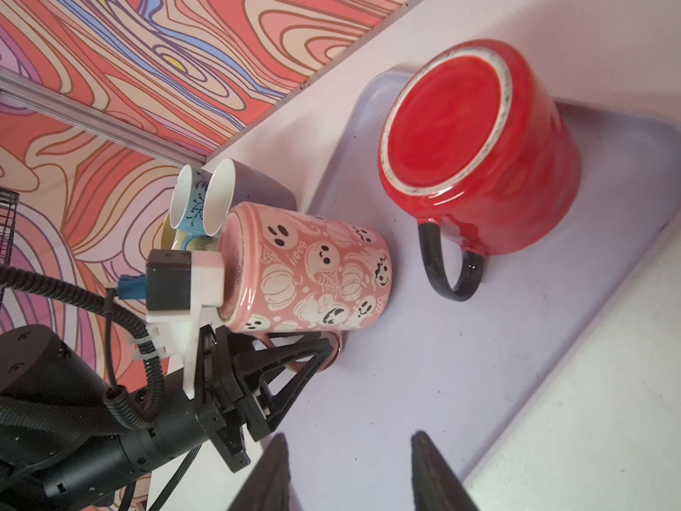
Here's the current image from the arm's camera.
approach-axis distance from fingertips to the tray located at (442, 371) (inches): 4
approach-axis distance from fingertips to the pink mug located at (308, 269) (inches): 5
approach-axis distance from fingertips to the red mug located at (478, 153) (inches): 3
left/right shift for the tray (inches): 3 to the right
tool-frame planar gripper move to the red mug located at (478, 153) (inches): 2 to the right and 3 up
